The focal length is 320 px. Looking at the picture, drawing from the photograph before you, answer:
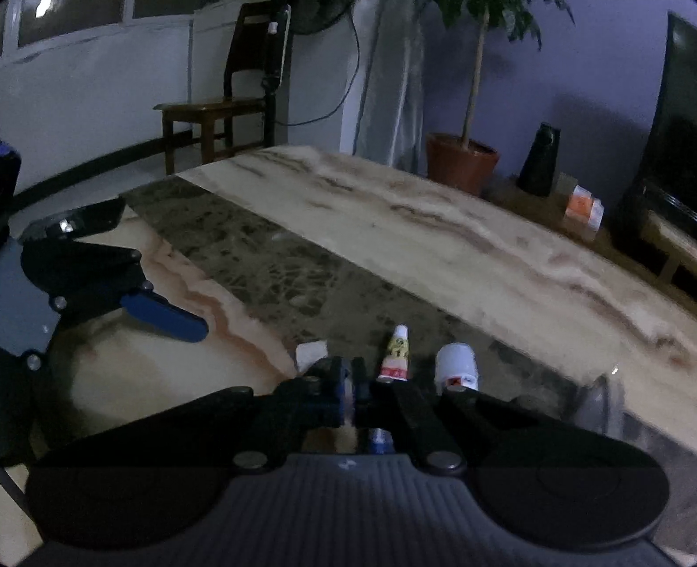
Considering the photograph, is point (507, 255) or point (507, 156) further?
point (507, 156)

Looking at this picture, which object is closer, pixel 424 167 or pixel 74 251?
pixel 74 251

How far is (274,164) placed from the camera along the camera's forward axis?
50.6 cm

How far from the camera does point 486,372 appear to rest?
20.6 cm

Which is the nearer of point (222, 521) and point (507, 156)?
point (222, 521)

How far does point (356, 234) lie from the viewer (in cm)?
33.8

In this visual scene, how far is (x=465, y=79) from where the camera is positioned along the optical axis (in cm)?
113.5

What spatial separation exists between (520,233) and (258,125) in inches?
61.72

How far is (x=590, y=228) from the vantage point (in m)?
0.83

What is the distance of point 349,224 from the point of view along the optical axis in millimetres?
354

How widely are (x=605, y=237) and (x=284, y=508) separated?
3.678 ft

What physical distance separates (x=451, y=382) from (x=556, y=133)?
1.09 m

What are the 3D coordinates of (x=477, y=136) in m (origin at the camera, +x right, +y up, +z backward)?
(0.547, 0.623, -1.226)

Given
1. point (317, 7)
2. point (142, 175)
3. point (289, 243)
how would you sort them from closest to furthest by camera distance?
point (289, 243)
point (317, 7)
point (142, 175)

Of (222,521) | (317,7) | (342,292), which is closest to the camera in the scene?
(222,521)

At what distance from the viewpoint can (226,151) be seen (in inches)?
55.28

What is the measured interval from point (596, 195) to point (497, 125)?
1.651 feet

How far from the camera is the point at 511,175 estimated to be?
114.4 centimetres

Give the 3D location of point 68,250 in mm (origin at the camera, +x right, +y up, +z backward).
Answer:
(-157, 19, -135)

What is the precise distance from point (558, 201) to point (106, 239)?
126.8 centimetres

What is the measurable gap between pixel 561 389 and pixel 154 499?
0.25 m

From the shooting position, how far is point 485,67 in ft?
3.48

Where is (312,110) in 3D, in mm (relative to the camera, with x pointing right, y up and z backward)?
(-132, 643, -1102)
